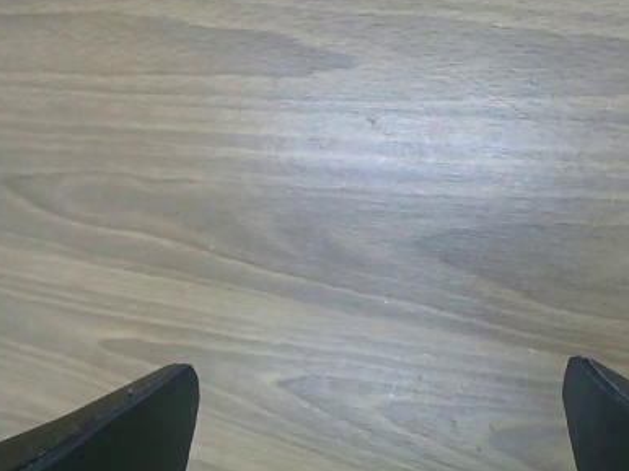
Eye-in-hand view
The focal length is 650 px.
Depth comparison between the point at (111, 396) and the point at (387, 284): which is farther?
the point at (387, 284)
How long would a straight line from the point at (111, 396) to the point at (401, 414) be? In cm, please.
14.3 cm
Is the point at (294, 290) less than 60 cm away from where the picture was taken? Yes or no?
yes
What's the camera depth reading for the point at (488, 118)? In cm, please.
22.3 cm
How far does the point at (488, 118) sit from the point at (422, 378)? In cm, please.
9.8 cm
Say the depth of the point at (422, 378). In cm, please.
23.7 cm
